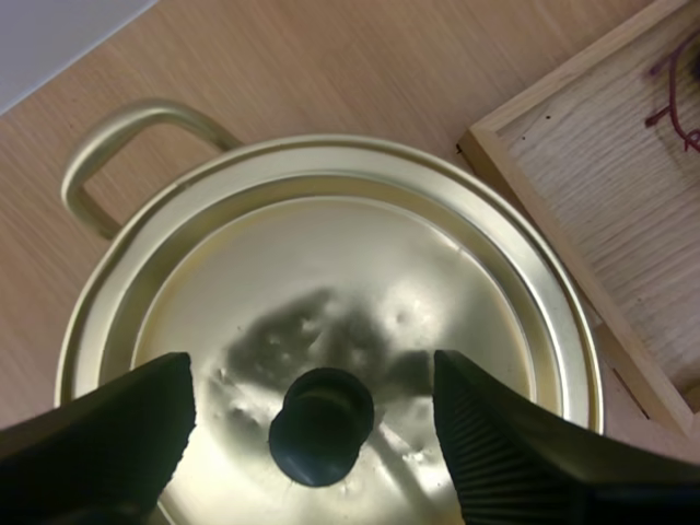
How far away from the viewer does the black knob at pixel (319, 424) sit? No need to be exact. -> 11 cm
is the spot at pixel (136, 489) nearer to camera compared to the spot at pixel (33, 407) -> yep
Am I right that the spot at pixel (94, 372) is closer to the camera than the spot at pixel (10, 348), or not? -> yep
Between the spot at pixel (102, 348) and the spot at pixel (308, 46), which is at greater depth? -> the spot at pixel (308, 46)
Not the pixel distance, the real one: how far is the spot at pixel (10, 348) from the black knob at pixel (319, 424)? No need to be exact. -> 20 cm
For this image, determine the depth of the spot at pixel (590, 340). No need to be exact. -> 13 cm
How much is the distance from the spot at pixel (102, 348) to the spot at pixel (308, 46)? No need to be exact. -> 17 cm
